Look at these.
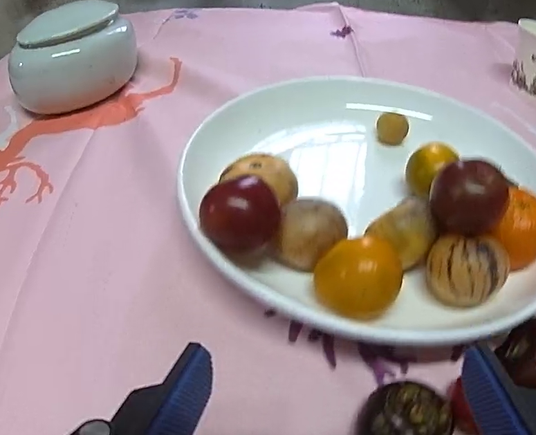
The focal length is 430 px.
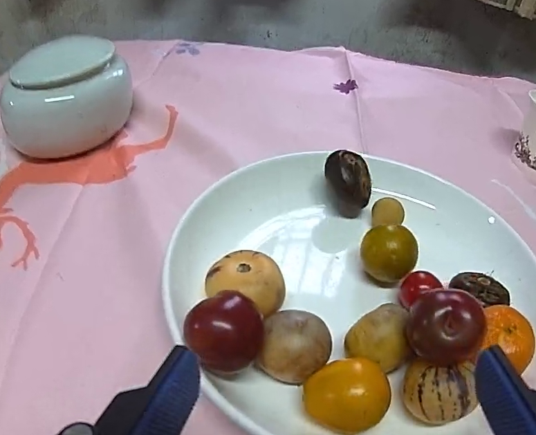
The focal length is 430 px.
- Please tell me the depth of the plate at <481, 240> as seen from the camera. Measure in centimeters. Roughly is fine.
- 30 centimeters.
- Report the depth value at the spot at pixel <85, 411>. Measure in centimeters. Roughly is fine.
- 20 centimeters.
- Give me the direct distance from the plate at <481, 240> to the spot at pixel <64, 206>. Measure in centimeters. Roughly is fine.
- 33 centimeters.
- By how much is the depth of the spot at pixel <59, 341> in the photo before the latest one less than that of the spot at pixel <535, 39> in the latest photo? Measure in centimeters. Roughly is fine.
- 72 centimeters.
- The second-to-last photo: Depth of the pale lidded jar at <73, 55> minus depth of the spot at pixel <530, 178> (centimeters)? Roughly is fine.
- 7 centimeters.
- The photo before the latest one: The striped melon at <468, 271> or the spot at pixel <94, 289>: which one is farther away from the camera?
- The spot at pixel <94, 289>.
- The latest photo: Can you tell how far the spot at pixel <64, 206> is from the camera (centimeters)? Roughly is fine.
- 32 centimeters.
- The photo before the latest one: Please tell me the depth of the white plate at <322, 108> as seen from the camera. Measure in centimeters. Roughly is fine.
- 34 centimeters.
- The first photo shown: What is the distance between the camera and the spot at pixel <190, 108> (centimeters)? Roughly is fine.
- 37 centimeters.
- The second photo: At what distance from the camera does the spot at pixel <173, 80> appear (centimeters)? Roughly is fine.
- 48 centimeters.
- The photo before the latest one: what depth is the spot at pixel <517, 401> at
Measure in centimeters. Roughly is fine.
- 8 centimeters.
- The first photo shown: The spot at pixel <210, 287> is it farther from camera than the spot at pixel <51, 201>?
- No.
